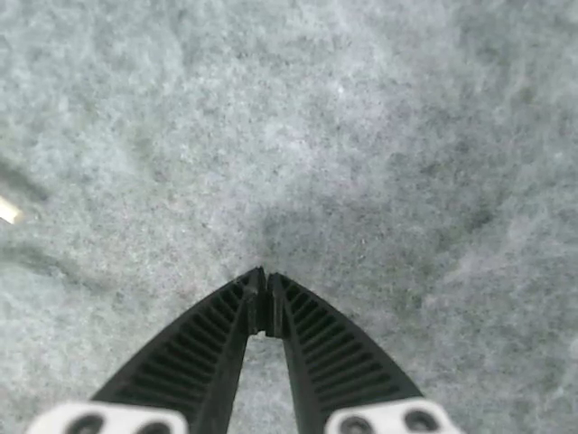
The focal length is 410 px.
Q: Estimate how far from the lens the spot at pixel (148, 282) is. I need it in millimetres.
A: It's roughly 129 mm from the lens.
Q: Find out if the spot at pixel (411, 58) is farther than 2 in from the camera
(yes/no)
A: yes
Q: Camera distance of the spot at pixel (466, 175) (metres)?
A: It's 0.125 m away.
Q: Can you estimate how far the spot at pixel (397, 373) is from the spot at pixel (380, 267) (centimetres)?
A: roughly 4.5 cm
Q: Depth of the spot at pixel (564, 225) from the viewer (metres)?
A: 0.126 m or so.
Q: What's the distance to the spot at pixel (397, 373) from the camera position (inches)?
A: The spot at pixel (397, 373) sits about 3.4 in away.
